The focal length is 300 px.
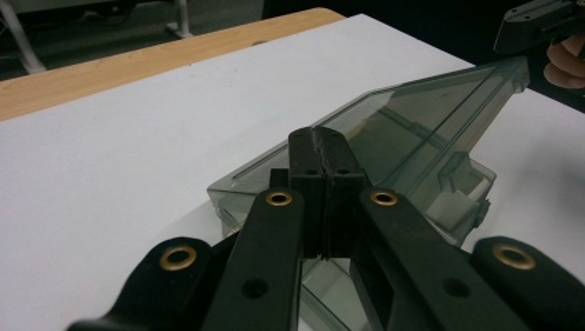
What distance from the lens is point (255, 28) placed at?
0.52 metres

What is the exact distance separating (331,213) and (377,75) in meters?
0.40

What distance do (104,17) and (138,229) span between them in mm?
2090

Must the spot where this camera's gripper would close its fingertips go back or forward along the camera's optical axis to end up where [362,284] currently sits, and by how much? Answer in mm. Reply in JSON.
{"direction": "back", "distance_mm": 37}

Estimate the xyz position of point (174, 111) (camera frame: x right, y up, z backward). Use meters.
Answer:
(-0.122, 0.057, -0.309)

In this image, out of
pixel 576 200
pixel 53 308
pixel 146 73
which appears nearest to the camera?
pixel 53 308

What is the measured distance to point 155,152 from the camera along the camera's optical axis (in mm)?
266

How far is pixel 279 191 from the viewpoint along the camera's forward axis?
0.264 ft

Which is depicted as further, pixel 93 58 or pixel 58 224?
pixel 93 58

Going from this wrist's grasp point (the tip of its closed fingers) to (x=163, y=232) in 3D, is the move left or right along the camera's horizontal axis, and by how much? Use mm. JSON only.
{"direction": "left", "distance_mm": 103}

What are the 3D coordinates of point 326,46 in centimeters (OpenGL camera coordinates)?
(5.4, 19.1, -47.8)

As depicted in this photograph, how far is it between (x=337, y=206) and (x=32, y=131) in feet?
0.98

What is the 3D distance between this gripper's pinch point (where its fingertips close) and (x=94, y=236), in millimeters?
179

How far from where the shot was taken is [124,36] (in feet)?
5.47

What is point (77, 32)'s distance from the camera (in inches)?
63.51

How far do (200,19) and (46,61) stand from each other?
0.91 metres

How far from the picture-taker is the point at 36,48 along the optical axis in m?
1.44

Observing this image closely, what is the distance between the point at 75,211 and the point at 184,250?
0.670 feet

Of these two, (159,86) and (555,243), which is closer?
(555,243)

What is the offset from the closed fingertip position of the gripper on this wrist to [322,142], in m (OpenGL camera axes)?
(0.001, 0.010, 0.005)

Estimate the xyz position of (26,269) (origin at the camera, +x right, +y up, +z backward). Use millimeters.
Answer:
(-164, -64, -184)

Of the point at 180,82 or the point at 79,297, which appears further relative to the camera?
the point at 180,82

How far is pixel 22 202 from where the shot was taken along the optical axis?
0.21m

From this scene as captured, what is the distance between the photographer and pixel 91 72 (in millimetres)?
361

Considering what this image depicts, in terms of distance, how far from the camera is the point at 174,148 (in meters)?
0.27

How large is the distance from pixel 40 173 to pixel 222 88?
190 mm

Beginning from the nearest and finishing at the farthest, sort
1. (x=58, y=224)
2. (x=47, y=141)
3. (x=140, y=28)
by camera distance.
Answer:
(x=58, y=224)
(x=47, y=141)
(x=140, y=28)
